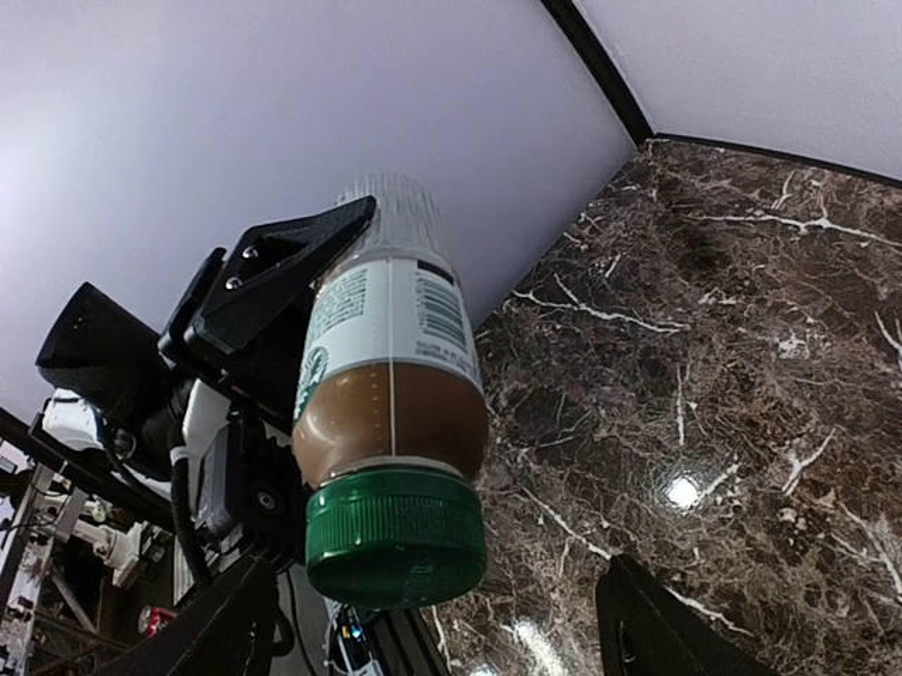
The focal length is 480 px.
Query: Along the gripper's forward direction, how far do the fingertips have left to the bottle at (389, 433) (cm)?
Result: Something like 2.3 cm.
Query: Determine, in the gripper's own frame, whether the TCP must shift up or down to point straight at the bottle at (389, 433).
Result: Move up.
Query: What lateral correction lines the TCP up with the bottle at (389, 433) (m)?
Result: Approximately 0.011 m left.
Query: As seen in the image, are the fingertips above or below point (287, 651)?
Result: The fingertips appear above point (287, 651) in the image.
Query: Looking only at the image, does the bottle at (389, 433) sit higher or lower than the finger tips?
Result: In the image, the bottle at (389, 433) appears higher than the finger tips.
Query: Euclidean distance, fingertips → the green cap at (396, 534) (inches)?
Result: About 0.7 in from the green cap at (396, 534).
